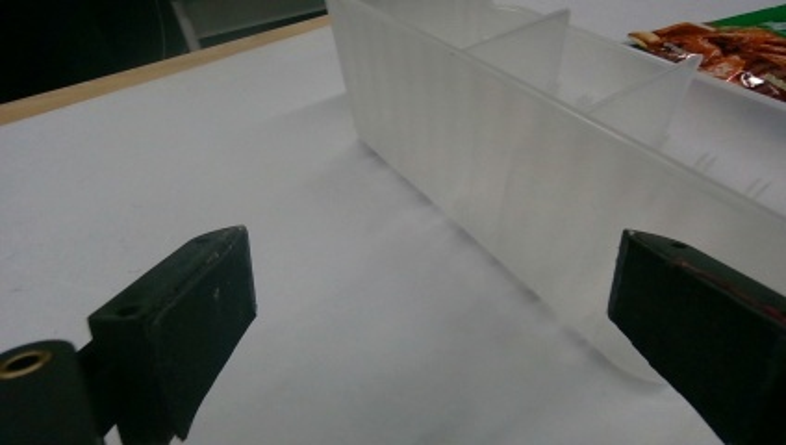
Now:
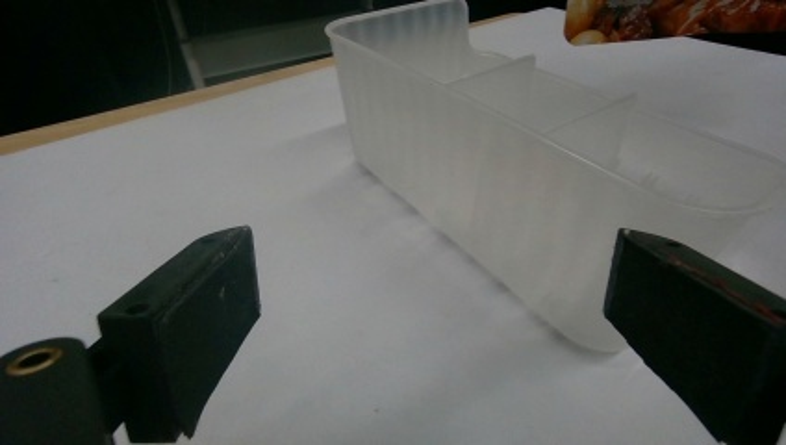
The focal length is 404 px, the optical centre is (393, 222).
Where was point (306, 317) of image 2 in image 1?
[304, 334]
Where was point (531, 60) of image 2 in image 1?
[565, 15]
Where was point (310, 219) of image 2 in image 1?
[307, 211]
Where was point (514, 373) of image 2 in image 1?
[549, 406]
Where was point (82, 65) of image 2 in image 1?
[69, 26]
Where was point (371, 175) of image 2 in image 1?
[377, 155]
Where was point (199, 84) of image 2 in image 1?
[194, 45]
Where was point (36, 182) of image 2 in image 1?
out of view
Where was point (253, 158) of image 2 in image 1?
[242, 137]
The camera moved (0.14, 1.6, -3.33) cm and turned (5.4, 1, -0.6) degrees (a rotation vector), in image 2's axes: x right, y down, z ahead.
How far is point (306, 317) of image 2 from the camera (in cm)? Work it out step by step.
In image 1: (304, 334)
Lens distortion: small
Without the rotation = (304, 334) rotated by (-5.4, -1, 0.6) degrees = (292, 376)
Disparity in y = 376 - 317 = 59 px
Pixels from centre = 376 - 222 = 154 px
Depth = (focal length · move down - pixels from centre · move ahead) / disparity = (404 · 1.6 - 154 · (-3.33)) / 59 = (646.4 - (-512.82)) / 59 = 1159.22 / 59 = 19.6 cm
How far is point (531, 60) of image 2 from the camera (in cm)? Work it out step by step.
In image 1: (565, 15)
Lens distortion: small
Without the rotation = (565, 15) rotated by (-5.4, -1, 0.6) degrees = (552, 64)
Disparity in x = 552 - 531 = 21 px
Pixels from centre = 552 - 393 = 159 px
Depth = (focal length · move right - pixels from centre · move ahead) / disparity = (404 · 0.14 - 159 · (-3.33)) / 21 = (56.56 - (-529.47)) / 21 = 586.03 / 21 = 27.9 cm
